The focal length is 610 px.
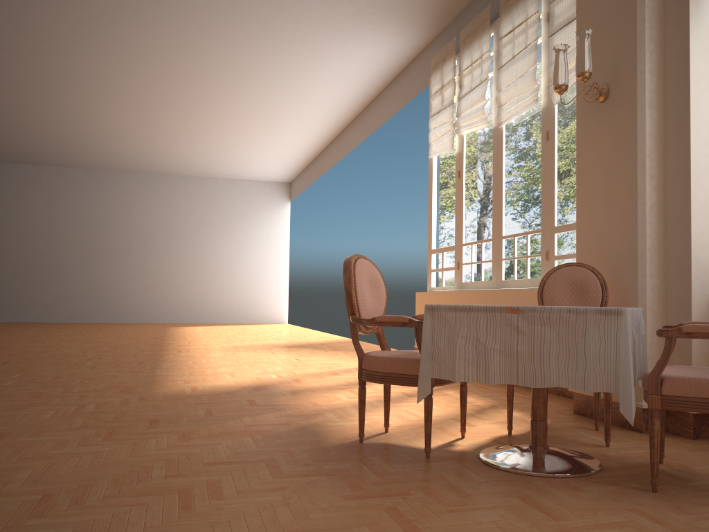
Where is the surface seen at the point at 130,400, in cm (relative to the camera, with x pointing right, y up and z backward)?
(-149, -84, -408)

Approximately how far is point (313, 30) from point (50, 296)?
11.4m

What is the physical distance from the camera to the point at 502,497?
218cm

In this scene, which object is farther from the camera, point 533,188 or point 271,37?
point 271,37

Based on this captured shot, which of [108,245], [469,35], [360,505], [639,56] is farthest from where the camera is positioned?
[108,245]

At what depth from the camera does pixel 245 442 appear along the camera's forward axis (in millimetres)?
2951

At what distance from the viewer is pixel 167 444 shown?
2.88 meters

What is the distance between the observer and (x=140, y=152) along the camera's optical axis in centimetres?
1405

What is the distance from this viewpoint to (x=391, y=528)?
1.86 metres

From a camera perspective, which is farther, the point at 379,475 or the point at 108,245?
the point at 108,245

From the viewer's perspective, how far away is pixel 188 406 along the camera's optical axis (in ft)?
12.8

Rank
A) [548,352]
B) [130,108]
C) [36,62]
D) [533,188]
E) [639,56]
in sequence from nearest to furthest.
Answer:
[548,352] < [639,56] < [533,188] < [36,62] < [130,108]

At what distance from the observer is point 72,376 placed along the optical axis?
526 cm

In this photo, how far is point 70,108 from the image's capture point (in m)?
10.9

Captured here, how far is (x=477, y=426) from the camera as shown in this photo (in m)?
3.42

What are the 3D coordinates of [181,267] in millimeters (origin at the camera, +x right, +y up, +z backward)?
(-4676, 174, -16554)

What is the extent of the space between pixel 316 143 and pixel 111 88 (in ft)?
14.7

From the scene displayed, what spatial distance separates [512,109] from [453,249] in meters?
1.76

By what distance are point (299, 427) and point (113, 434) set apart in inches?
37.0

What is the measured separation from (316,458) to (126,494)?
823 millimetres

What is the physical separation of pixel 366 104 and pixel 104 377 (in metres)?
6.79

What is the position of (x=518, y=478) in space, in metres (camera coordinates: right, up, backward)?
(0.65, -0.81, -2.42)
